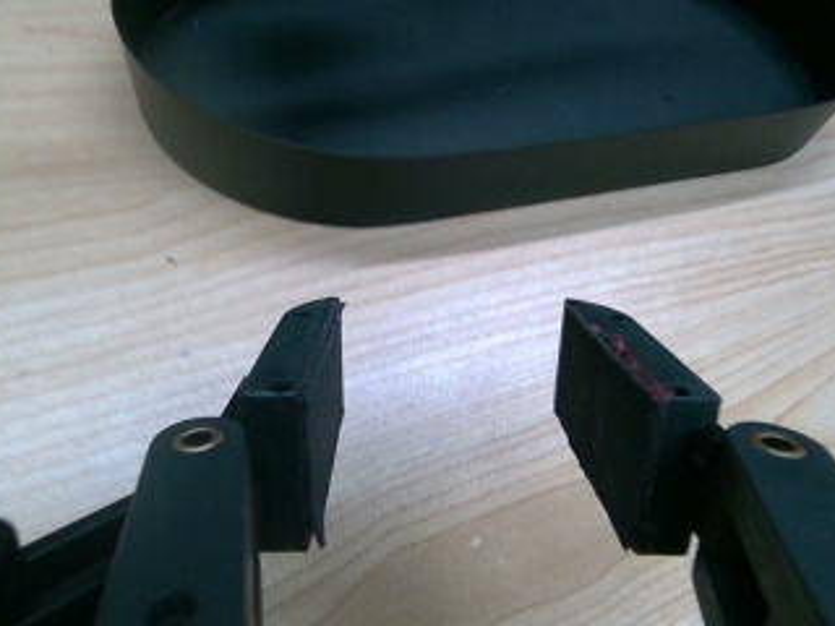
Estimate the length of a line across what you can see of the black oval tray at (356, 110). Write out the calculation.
Actual size ≈ 24.3 cm
Edge pixels: (142, 112), (833, 112)
Apparent size = 833 - 142 = 691 px
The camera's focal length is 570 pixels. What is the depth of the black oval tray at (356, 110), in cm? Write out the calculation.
Distance from the camera = focal length · actual size / apparent size = 570 · 24.3 / 691 = 20.0 cm
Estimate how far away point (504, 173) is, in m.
0.172
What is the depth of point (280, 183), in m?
0.162
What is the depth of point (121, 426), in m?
0.133
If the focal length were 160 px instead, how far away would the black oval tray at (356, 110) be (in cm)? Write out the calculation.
Distance from the camera = focal length · actual size / apparent size = 160 · 24.3 / 691 = 5.6 cm
